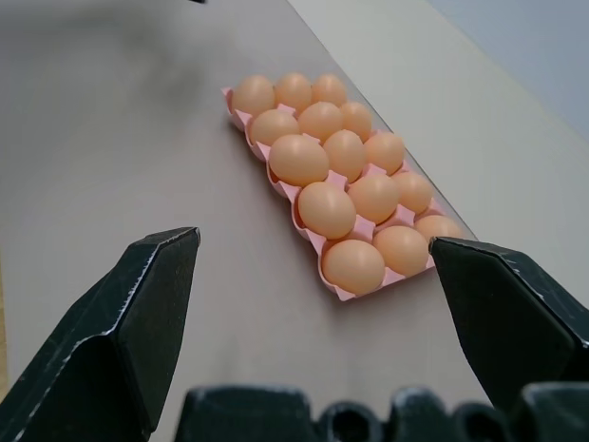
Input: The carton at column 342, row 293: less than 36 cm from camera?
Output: Yes.
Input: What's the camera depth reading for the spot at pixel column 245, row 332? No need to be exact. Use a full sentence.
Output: The camera is separated from the spot at pixel column 245, row 332 by 23 cm.
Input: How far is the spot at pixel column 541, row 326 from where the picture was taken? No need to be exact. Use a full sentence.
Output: In this image, the depth of the spot at pixel column 541, row 326 is roughly 6 cm.
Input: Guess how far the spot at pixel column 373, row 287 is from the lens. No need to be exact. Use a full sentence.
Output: The photo places the spot at pixel column 373, row 287 at a depth of 26 cm.
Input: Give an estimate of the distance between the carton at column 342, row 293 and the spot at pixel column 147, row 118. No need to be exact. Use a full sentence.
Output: Going straight from the carton at column 342, row 293 to the spot at pixel column 147, row 118 covers 23 cm.
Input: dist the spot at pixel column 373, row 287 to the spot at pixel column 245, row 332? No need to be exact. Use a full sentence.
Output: The segment joining the spot at pixel column 373, row 287 and the spot at pixel column 245, row 332 has a length of 9 cm.
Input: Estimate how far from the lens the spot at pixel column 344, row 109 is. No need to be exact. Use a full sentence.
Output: Measured from the camera, the spot at pixel column 344, row 109 is 36 cm away.
